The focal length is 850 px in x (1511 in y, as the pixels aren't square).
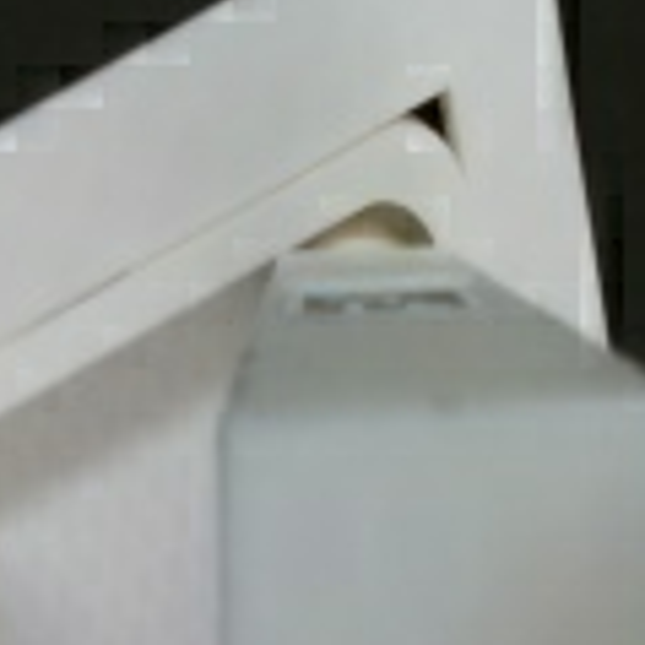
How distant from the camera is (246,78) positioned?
6.08 inches

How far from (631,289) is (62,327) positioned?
11.8 cm

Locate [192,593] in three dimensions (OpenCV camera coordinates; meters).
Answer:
(-0.029, 0.034, 0.192)

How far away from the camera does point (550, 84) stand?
0.502ft

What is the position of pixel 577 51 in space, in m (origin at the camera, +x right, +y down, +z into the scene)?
(0.055, -0.033, 0.180)

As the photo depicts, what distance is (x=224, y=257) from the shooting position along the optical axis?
157mm

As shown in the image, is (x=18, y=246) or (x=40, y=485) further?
(x=40, y=485)

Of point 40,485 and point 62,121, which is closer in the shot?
point 62,121

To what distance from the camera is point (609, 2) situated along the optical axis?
0.18 meters

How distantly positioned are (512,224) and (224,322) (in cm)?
6.4

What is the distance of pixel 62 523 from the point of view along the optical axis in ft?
0.63

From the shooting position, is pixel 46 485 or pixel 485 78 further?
pixel 46 485

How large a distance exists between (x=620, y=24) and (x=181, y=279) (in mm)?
97

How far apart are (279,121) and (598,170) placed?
2.88 inches

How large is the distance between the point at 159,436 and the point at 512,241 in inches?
3.18

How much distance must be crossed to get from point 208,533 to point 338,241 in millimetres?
55

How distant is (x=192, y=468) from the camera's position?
7.45 inches

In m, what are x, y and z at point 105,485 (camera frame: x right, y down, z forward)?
(-0.047, 0.020, 0.190)

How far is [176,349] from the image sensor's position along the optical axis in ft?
0.61

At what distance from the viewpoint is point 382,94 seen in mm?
154

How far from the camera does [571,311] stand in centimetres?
15.7
